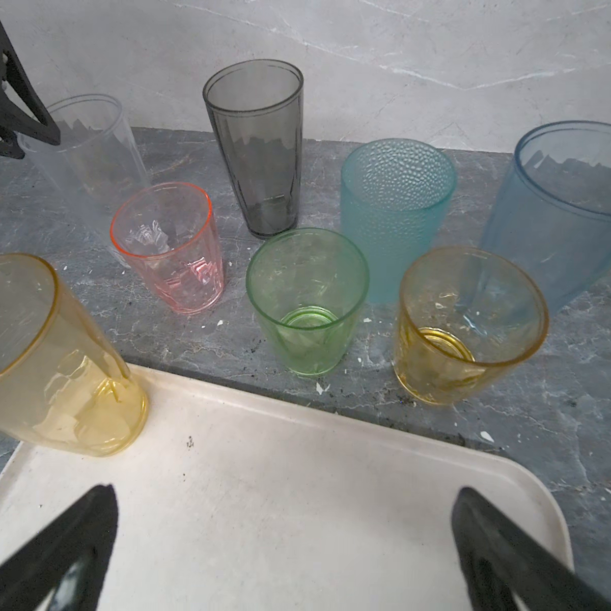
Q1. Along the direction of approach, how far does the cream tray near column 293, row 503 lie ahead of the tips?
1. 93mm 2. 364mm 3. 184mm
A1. 1

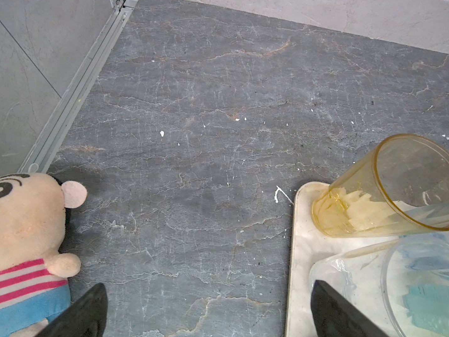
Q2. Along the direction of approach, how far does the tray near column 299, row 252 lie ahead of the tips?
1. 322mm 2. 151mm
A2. 2

